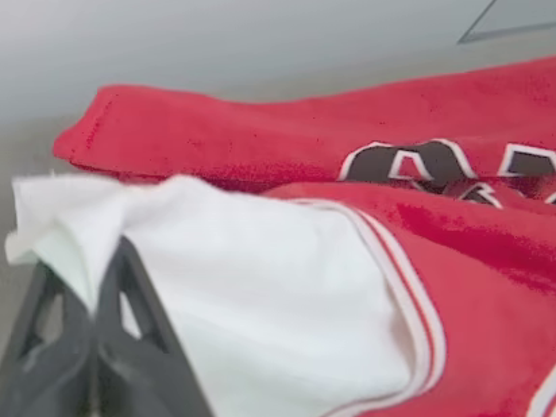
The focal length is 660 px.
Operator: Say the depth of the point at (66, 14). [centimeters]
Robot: 52.1 cm
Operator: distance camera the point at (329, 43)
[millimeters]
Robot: 727 mm
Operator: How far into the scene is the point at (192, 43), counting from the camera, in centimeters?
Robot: 62.7 cm
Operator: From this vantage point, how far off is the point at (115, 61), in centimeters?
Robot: 60.0 cm
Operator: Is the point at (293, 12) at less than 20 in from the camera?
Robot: No
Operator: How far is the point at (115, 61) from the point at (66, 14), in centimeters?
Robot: 8.5 cm
